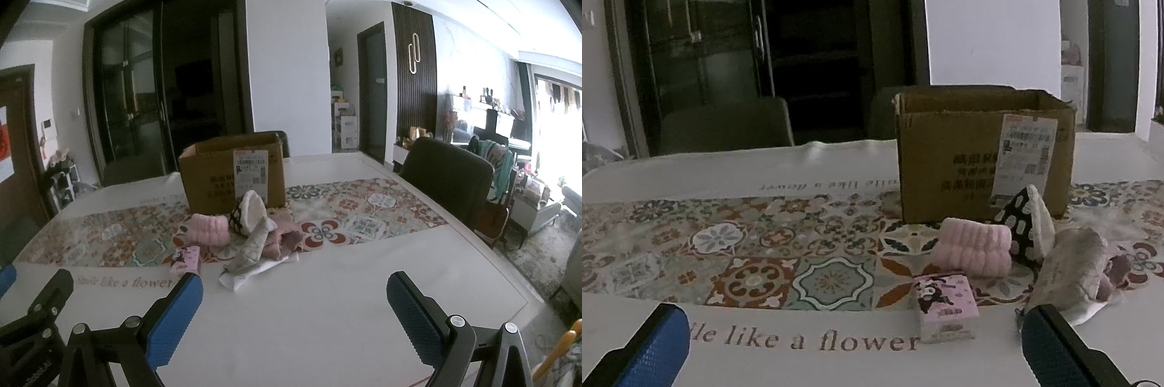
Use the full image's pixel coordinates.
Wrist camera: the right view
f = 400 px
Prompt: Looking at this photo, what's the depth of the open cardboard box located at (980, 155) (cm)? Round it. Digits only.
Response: 49

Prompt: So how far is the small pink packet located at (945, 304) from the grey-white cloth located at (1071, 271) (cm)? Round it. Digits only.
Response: 12

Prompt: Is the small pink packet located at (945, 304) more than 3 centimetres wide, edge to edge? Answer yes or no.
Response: yes

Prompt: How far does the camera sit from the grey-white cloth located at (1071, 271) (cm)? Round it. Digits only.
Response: 32

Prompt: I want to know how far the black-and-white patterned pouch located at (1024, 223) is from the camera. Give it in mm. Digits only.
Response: 416

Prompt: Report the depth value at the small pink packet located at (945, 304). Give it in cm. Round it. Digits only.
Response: 34

